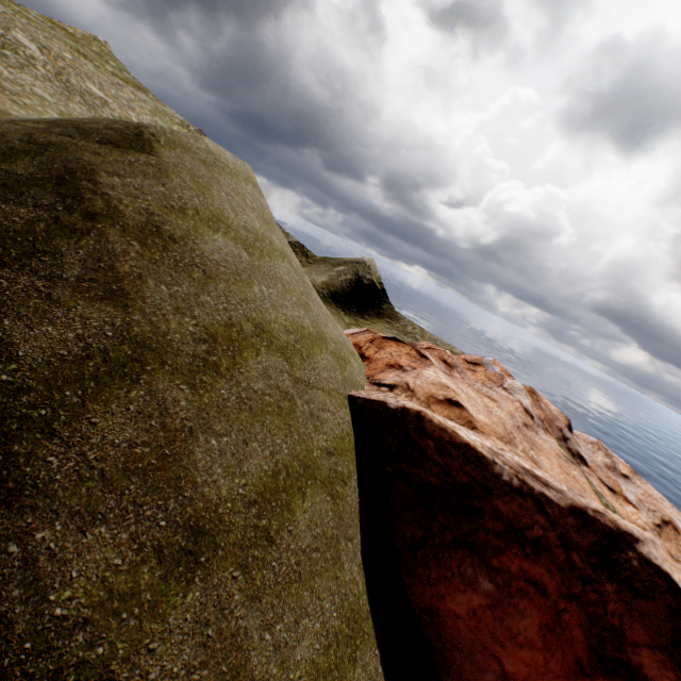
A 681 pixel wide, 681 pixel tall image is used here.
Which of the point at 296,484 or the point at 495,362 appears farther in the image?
the point at 495,362

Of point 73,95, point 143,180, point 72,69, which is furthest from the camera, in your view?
point 72,69

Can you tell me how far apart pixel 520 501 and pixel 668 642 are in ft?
16.0

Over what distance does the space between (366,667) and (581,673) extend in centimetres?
656

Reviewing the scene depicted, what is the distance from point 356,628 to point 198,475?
560 cm

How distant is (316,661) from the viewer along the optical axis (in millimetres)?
7051

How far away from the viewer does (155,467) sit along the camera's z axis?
6094 mm

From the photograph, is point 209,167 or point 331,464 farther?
point 209,167

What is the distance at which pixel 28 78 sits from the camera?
22859 mm

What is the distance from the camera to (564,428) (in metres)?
26.6

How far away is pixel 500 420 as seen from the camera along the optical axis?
16.8 meters

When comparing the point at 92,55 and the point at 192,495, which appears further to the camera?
the point at 92,55

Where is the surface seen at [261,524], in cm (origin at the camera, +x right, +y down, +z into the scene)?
(-166, 385, 714)

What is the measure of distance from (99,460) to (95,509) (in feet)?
2.42

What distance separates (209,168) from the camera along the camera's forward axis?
11062 mm

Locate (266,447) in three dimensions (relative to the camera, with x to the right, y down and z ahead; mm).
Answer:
(-1715, 2481, 7898)

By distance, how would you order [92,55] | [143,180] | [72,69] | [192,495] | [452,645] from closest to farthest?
1. [192,495]
2. [143,180]
3. [452,645]
4. [72,69]
5. [92,55]

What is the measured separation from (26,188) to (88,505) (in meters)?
6.82

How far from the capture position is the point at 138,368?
259 inches

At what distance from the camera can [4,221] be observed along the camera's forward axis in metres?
6.71

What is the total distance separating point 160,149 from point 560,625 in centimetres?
1785

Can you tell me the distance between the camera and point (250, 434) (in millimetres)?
7695

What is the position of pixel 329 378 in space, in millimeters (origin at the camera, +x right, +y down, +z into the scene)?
(-365, 1234, 11125)
